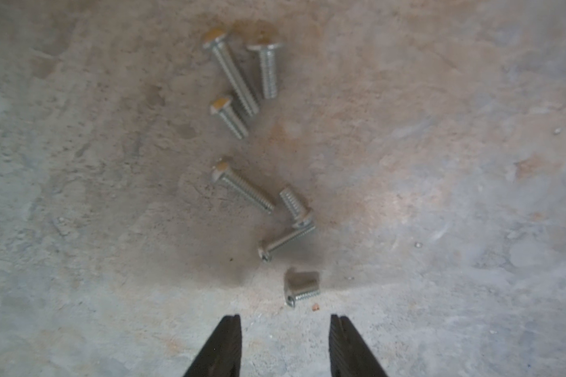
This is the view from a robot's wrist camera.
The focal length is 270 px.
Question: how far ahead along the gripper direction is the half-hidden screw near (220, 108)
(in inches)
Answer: 0.6 in

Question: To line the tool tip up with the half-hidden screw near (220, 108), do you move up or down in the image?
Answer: up

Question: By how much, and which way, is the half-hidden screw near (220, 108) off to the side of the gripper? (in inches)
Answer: left 0.8 in

